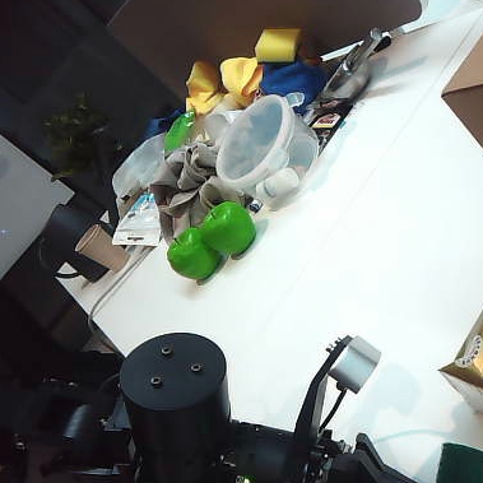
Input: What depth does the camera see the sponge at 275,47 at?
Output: 1.063 m.
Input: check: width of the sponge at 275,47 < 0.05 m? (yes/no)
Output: No.
